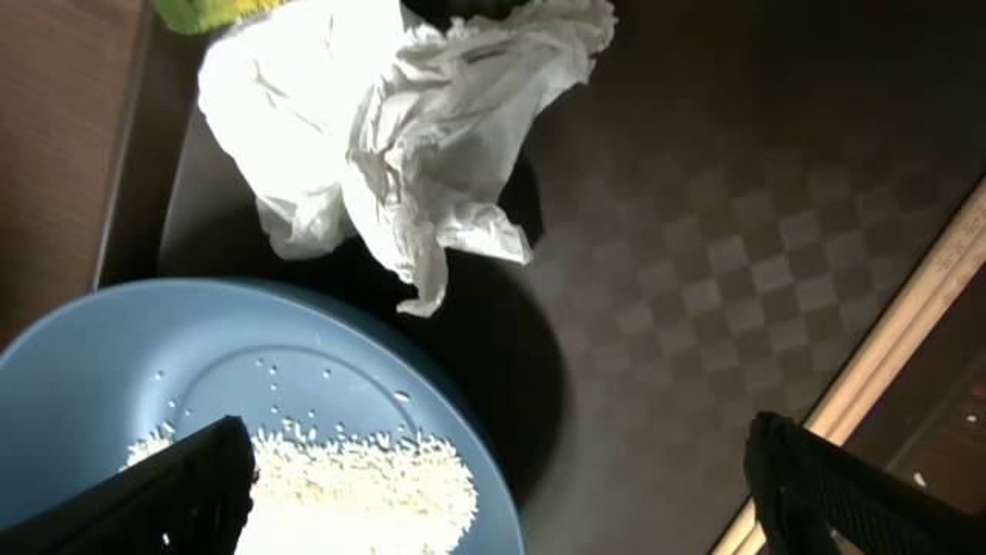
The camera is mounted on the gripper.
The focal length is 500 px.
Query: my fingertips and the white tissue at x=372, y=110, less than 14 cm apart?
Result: yes
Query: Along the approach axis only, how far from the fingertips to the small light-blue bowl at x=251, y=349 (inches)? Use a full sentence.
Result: For the fingertips to be even with the small light-blue bowl at x=251, y=349, the arm must advance 4.0 in.
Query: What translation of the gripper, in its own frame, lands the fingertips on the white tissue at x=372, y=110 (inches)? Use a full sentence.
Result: The fingertips will meet the white tissue at x=372, y=110 after a gripper-frame move of 1.4 in to the left, 2.1 in up and 3.3 in forward.
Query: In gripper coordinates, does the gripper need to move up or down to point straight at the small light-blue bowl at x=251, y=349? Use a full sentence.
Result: In the gripper's frame, pointing straight at the small light-blue bowl at x=251, y=349 requires the gripper to move down.
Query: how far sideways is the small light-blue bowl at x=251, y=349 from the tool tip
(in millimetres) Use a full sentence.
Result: The lateral offset of the small light-blue bowl at x=251, y=349 from the gripper fingertips is 99 mm to the left.
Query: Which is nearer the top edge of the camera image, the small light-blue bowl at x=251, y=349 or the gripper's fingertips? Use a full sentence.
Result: The small light-blue bowl at x=251, y=349 is closer to the top edge than the gripper's fingertips.
